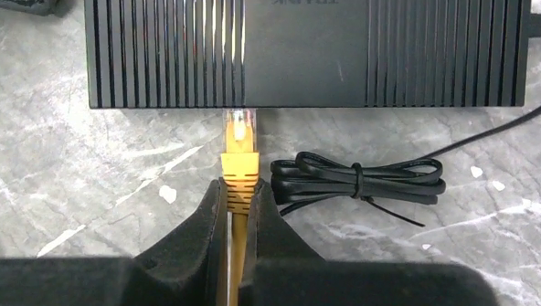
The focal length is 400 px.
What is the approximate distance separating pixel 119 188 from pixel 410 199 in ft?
0.37

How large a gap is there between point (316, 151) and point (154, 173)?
64 mm

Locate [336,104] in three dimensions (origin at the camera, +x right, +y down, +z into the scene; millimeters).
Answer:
(21, -15, 126)

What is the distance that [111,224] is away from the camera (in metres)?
0.16

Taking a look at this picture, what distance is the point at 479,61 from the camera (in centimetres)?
12.5

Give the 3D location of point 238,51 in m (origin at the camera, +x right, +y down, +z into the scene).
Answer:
(-0.010, -0.032, 0.122)

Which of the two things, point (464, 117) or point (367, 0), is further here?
point (464, 117)

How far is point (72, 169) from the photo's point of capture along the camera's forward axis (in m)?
0.16

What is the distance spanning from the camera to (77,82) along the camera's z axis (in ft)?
0.49

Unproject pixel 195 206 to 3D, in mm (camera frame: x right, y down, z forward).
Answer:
(-30, 21, 158)

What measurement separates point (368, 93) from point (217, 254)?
0.07 m

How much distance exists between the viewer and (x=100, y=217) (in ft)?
0.52

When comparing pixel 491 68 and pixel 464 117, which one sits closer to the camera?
pixel 491 68

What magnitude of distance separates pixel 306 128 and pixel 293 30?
4.4 cm

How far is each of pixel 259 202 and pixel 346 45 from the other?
0.06m

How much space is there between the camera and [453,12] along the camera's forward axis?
0.403 feet

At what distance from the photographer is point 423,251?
0.16m

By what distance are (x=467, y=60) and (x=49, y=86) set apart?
5.92 inches

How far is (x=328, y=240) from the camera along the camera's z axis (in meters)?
0.16

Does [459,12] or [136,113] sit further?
[136,113]

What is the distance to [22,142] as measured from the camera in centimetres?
15.4
